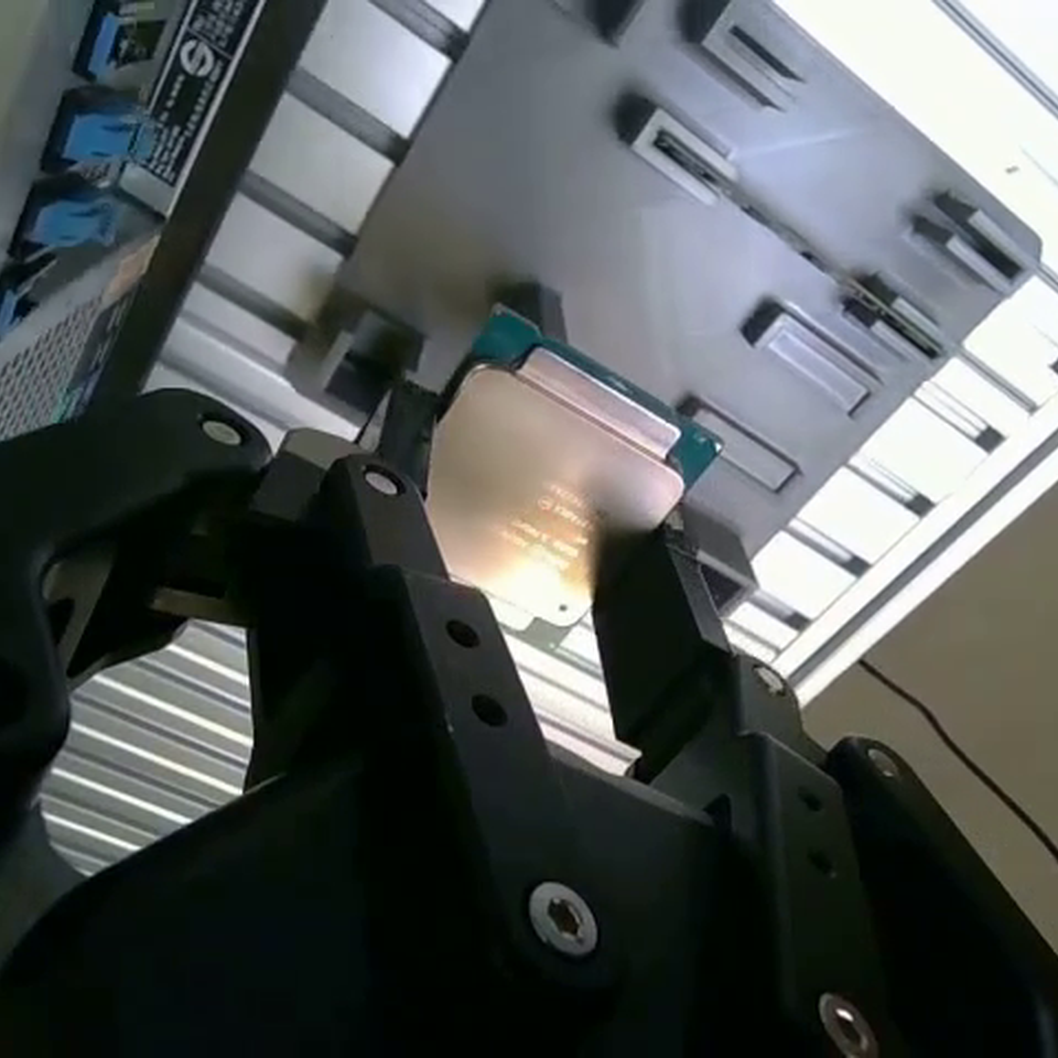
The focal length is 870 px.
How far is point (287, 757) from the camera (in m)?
0.090
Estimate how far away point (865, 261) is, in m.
0.326
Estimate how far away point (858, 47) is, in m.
0.297
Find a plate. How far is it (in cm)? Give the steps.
Position in the image: (530, 188)
Endpoints: (457, 62), (869, 438)
Span in pixels = √((869 - 457)² + (438 - 62)²) = 558 px
True span ≈ 21.8 cm
Distance from the camera = focal length × true span / span in pixels = 870 × 21.8 / 558 = 34.0 cm
